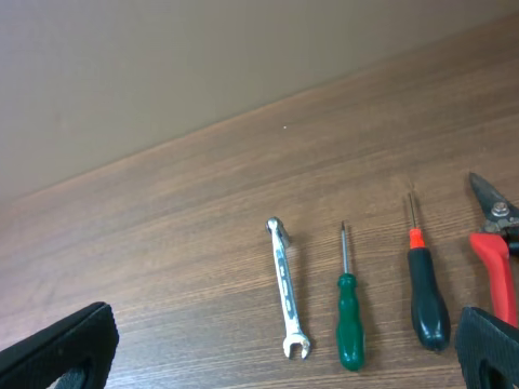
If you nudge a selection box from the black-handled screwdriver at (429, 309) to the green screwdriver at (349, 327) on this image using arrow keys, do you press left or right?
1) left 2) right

1

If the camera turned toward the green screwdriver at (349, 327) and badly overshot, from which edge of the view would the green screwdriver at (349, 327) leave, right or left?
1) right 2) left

2

